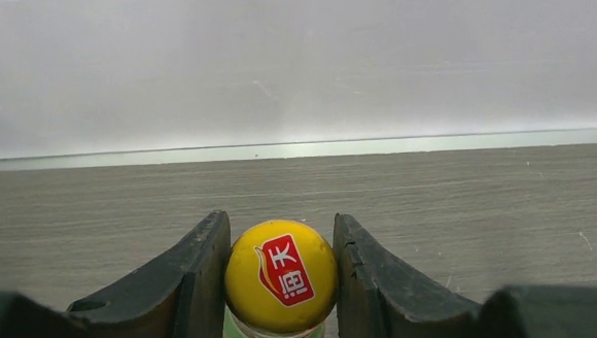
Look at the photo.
**Work out how far the surface at (196, 140) is from the slim red sauce bottle at (278, 275). (in inches) Digits only.**
15.0

**Please tell me whether the surface at (349, 139) or the surface at (554, 49) is farther from the camera.**
surface at (349, 139)

**What's the depth of the surface at (221, 310) in this frame, in inches? Digits only.**
4.8

**What is the depth value of the slim red sauce bottle at (278, 275), in inches? Digits only.**
4.6

**Which has the lower depth value, the surface at (32, 95) or the surface at (196, 140)?**
surface at (32, 95)

**Could you estimate how far the surface at (429, 169) is from the camera, in inches? Digits only.**
18.2

